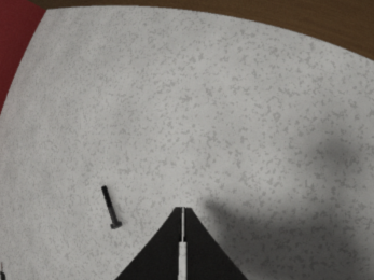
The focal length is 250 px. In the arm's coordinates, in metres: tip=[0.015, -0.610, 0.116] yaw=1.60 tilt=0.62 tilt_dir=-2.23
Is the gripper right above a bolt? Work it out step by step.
Bolt: pixel (111, 209)
Where the gripper would land if lowered vertically: (206, 206)
Gap right in the picture ~ -0.094 m
Gap up in the picture ~ -0.006 m
Picture right, in the arm's axes = (cos(yaw), sin(yaw)) = (cos(1.60), sin(1.60)) = (-0.029, 1.000)
Picture up, in the arm's axes = (-sin(yaw), cos(yaw)) = (-1.000, -0.029)
Move = gap right * picture right + gap up * picture up = -0.094 * (-0.029, 1.000) + (-0.006) * (-1.000, -0.029) = (0.009, -0.094) m
Target = tip + move = (0.015, -0.610) + (0.009, -0.094) = (0.024, -0.704) m
Length of the move = sqrt(0.009**2 + (-0.094)**2) = 0.094 m
Lined up (within 0.02 m)? 0.094 >= 0.02, so no
